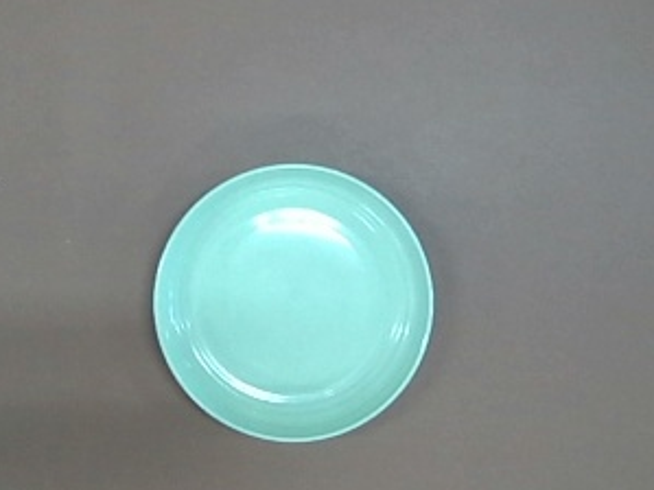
Query: The pale green plate: how wide, in cm? Number only.
Result: 19.8
Query: What's the depth of the pale green plate in this frame, in cm? Number only.
Result: 61.7
